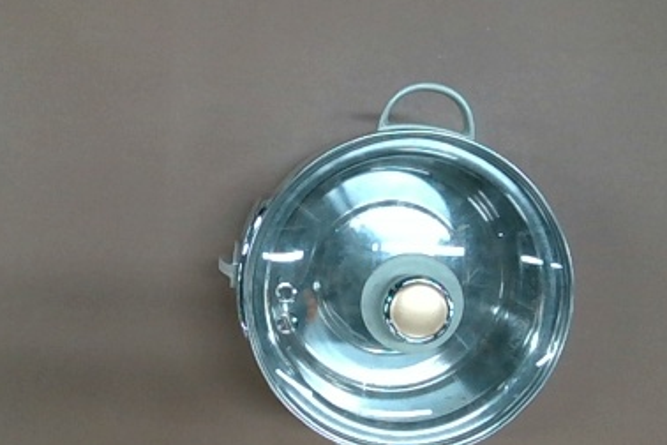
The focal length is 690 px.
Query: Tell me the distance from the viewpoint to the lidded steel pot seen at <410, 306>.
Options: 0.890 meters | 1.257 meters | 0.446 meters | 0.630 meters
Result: 0.446 meters
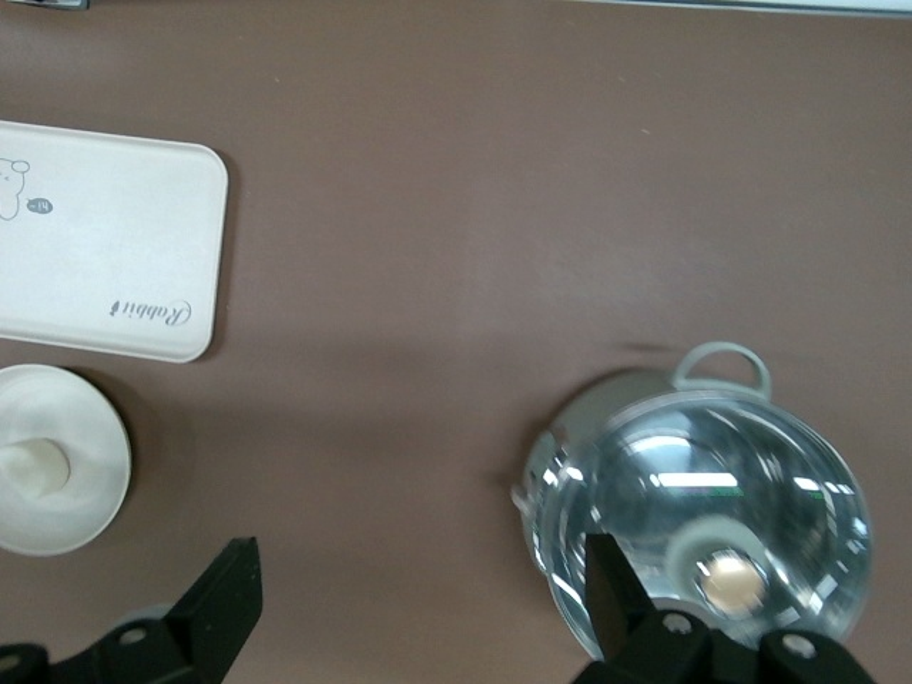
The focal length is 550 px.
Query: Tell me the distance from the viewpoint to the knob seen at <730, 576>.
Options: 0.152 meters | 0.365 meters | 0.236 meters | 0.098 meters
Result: 0.365 meters
